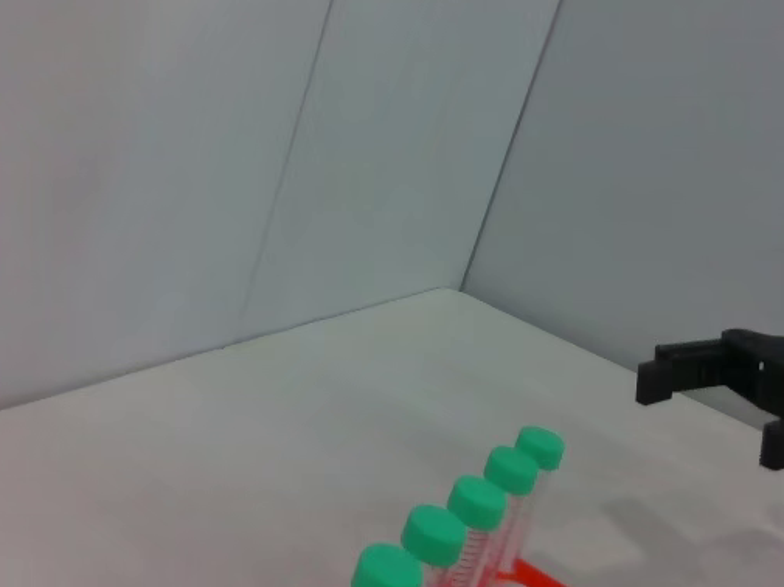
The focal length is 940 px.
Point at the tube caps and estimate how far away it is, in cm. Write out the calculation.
Location: (478, 500)
Edges: (451, 491), (503, 516)
Span in pixels = √((503 - 451)² + (516 - 491)²) = 58 px
Physical span ≈ 2.2 cm
Depth = focal length × physical span / span in pixels = 940 × 2.2 / 58 = 35.7 cm
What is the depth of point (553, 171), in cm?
94.0
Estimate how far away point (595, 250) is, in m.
0.926
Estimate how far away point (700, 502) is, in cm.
68.5
